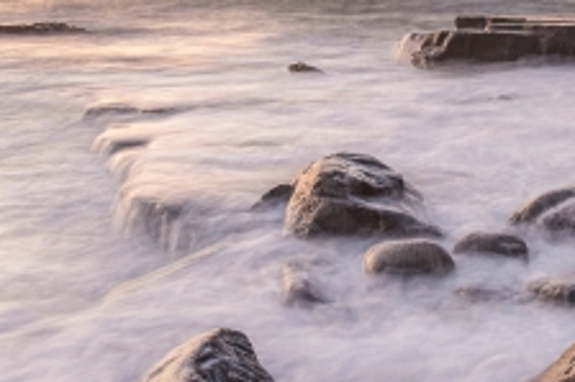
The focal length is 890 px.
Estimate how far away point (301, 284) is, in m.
4.963
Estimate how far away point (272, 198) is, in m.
6.615
